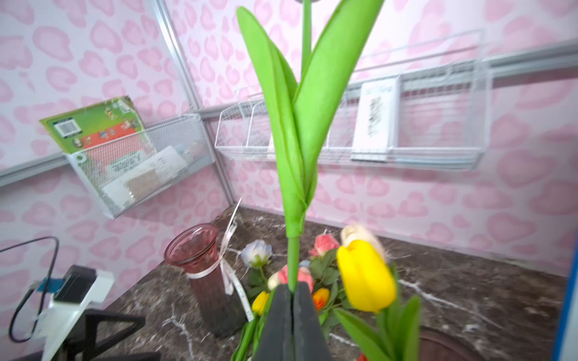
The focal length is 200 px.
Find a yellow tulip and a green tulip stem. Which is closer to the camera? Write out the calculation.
Yellow tulip: at (366, 275), depth ≈ 13.5 cm
Green tulip stem: at (293, 239), depth ≈ 8.2 cm
Depths: 8.2 < 13.5
Closer to the camera: green tulip stem
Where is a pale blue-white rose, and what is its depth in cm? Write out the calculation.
Location: (257, 251)
Endpoints: (245, 246), (266, 261)
Size in the image = √((266 − 245)² + (261 − 246)²) = 26 px
Physical size ≈ 7.0 cm
Depth = focal length × physical size / size in the image = 200 × 7.0 / 26 = 53.8 cm
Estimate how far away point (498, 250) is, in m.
0.464
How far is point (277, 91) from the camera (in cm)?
7.5
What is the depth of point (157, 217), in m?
0.728
